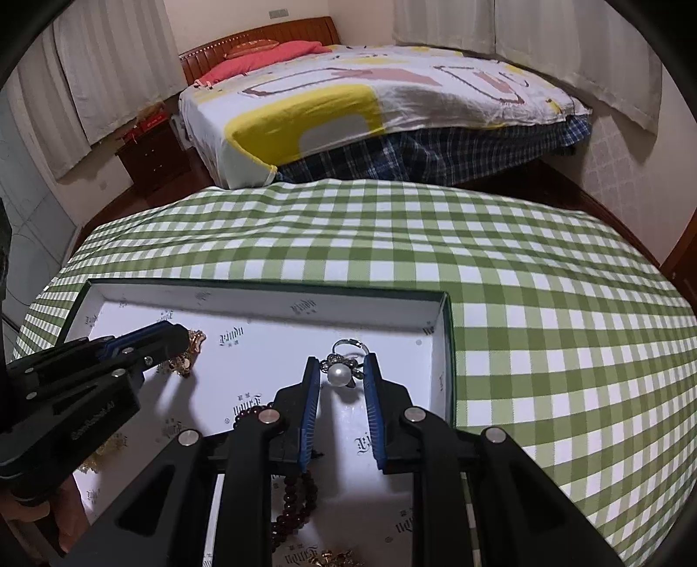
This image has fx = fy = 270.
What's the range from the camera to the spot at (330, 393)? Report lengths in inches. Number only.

5.4

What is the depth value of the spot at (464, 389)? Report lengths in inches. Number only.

5.0

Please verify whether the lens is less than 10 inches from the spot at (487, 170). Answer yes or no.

no

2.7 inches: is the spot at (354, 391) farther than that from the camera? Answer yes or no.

yes

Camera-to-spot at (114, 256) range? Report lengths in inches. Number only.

9.7

